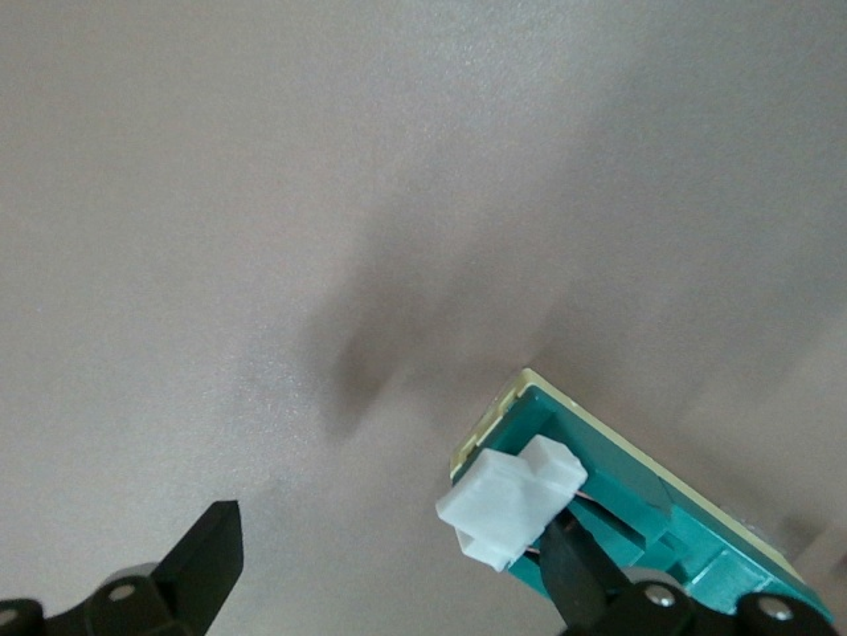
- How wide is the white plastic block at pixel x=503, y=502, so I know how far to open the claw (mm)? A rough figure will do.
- 25 millimeters or so.
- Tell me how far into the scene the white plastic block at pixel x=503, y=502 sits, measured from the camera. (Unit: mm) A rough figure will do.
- It's about 133 millimeters away.
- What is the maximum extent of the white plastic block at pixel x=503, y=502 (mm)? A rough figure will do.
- 40 millimeters or so.
